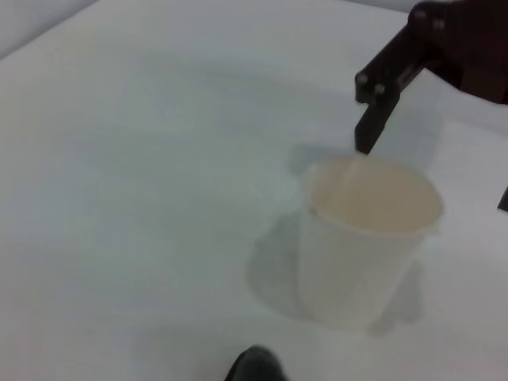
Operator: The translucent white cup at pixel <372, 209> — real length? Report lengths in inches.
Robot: Approximately 3.9 in.
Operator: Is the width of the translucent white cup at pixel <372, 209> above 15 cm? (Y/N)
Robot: N.
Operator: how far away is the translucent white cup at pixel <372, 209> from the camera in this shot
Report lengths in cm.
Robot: Approximately 34.4 cm.
